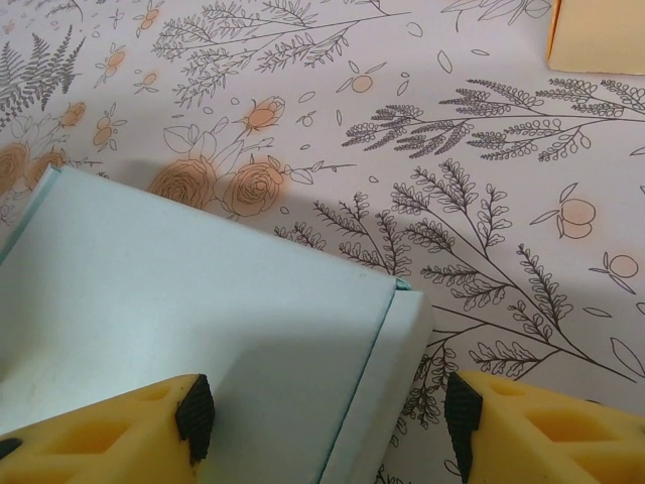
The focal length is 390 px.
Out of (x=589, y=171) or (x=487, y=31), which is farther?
(x=487, y=31)

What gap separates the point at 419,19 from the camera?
6.81 inches

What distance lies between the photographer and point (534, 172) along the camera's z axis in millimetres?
131

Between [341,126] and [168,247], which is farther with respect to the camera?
[341,126]

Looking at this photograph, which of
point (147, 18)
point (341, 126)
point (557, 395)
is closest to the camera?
point (557, 395)

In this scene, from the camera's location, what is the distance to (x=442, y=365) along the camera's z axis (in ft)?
0.393

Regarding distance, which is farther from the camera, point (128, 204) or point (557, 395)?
point (128, 204)

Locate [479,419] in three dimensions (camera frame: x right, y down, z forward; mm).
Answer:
(30, 35, 77)

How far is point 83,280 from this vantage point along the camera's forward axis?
4.96 inches

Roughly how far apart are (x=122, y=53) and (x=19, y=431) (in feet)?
0.814

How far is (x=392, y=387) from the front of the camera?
0.091 m

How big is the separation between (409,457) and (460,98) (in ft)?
0.417

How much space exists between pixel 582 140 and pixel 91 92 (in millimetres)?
265

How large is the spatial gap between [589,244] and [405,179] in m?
0.062

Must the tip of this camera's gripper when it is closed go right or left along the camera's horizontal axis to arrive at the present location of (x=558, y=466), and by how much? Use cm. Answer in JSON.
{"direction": "right", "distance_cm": 3.2}

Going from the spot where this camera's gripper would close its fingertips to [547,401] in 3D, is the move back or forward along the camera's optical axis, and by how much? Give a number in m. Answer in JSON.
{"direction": "back", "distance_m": 0.020}

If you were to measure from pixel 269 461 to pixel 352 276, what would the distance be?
0.046 meters

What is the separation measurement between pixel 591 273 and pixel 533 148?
0.152 feet

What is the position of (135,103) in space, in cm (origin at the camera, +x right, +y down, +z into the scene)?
(-10.8, -7.9, 22.3)

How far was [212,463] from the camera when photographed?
9.2cm

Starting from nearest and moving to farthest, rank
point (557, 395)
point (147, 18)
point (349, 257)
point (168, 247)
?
point (557, 395), point (168, 247), point (349, 257), point (147, 18)

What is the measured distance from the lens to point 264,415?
0.303 ft

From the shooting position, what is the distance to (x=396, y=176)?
0.488 feet

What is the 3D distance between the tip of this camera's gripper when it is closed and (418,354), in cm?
3.0

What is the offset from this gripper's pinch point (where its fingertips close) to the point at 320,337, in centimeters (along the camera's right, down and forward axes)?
(-0.2, -1.3, 0.1)

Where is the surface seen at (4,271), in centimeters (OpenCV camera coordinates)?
(-11.6, 1.1, 14.0)

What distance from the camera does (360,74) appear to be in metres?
0.173
